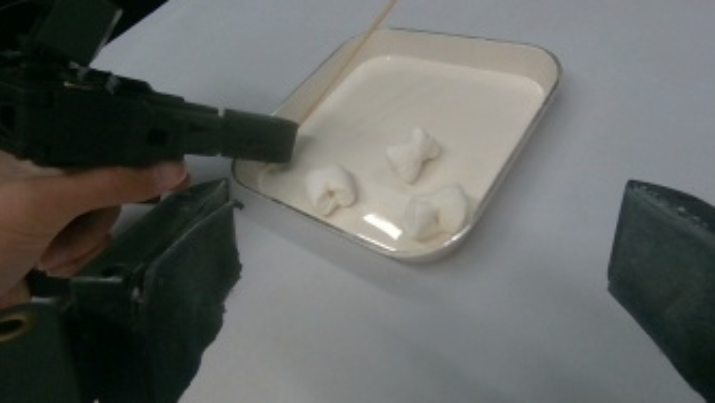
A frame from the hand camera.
The shallow white square tray at (x=465, y=88) is where the soft white marshmallow at (x=330, y=191) has to end up. Which way does it move, left or right?
A: right B: left
Answer: A
With respect to the picture, does the shallow white square tray at (x=465, y=88) head down or up to reach the soft white marshmallow at (x=330, y=191)?
A: up B: down
Answer: B
I'm curious, is the soft white marshmallow at (x=330, y=191) narrower than 10 millimetres?
A: No B: Yes
Answer: A
